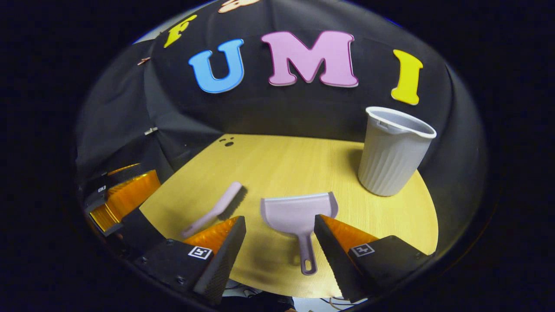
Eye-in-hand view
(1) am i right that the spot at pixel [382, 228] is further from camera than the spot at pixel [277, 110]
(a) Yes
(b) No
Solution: b
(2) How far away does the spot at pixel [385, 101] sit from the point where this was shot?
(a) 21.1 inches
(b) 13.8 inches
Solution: b
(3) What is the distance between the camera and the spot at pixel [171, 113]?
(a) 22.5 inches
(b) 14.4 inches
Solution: a
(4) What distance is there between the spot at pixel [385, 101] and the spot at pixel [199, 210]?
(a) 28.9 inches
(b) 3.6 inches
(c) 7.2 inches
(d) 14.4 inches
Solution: a
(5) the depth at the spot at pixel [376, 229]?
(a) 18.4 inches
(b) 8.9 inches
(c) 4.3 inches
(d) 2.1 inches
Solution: b
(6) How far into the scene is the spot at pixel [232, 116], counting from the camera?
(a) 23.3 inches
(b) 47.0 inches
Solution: a
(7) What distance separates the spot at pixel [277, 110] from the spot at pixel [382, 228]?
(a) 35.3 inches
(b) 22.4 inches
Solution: b
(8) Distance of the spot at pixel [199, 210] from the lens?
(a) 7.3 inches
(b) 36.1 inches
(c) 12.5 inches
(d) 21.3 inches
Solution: c
